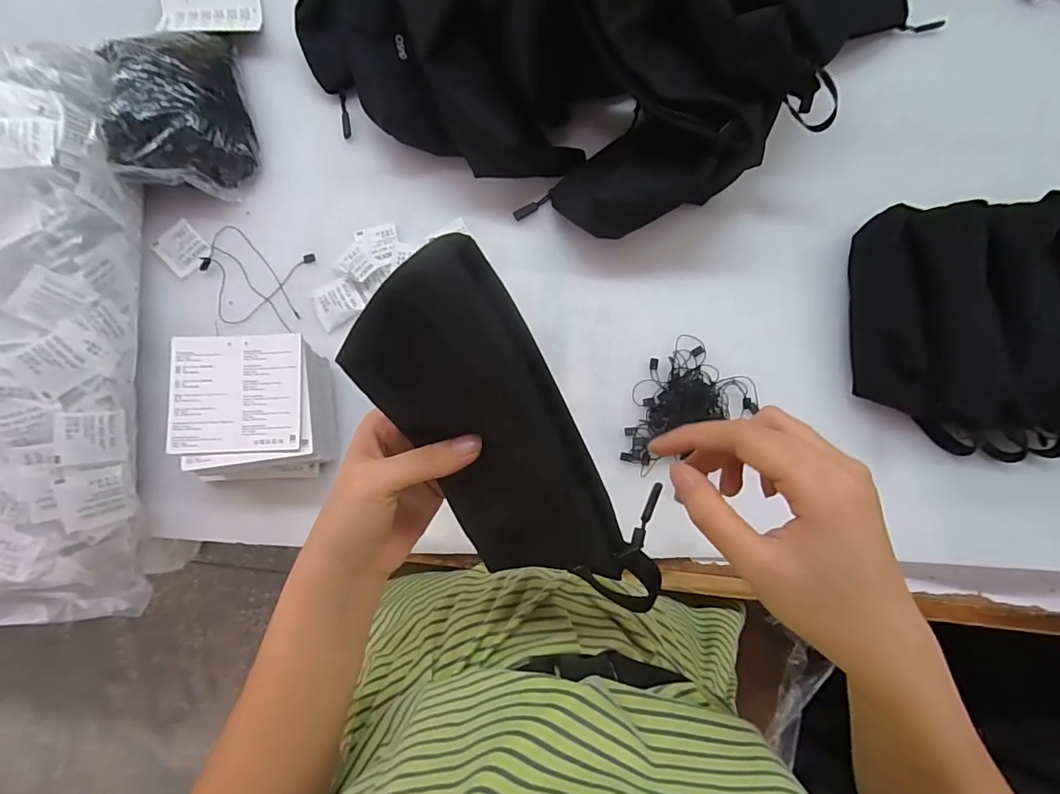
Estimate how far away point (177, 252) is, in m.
0.435
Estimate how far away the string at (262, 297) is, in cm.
43.6
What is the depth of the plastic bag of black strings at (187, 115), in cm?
41.8
